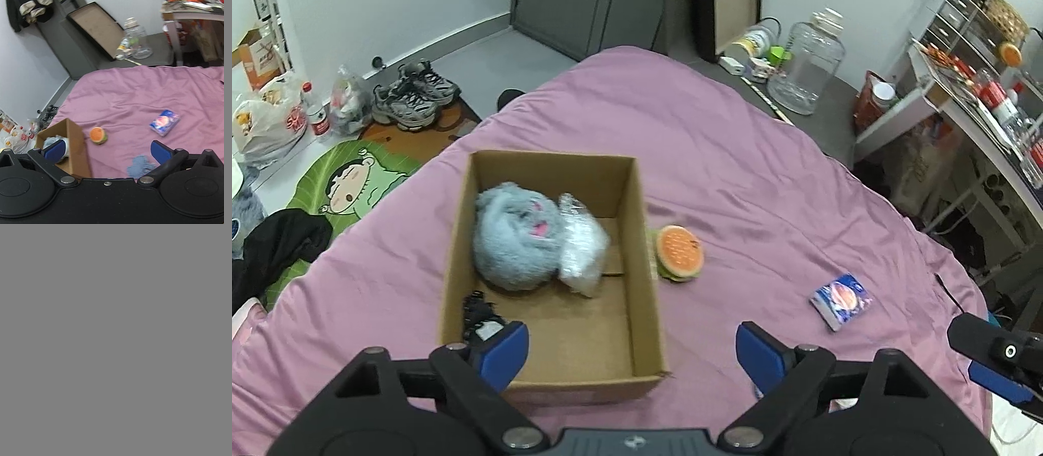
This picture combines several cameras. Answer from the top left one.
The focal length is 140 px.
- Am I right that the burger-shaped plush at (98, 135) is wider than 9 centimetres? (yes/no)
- no
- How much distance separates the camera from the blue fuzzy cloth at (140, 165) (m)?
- 0.283 metres, roughly.
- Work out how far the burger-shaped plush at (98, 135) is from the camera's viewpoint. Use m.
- Approximately 0.400 metres.
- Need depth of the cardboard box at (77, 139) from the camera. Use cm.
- The camera is 37.8 centimetres from the cardboard box at (77, 139).
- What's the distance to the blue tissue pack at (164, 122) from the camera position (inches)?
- About 12.9 inches.
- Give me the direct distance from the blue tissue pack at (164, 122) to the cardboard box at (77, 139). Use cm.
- ~24.8 centimetres
